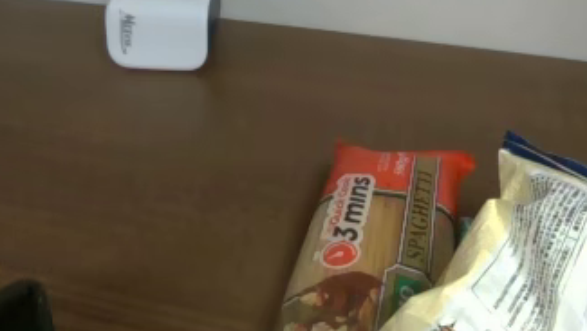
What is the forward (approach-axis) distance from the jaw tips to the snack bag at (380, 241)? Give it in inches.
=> 6.8 in.
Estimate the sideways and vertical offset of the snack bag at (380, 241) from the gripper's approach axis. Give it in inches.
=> 0.8 in to the right, 4.8 in down.
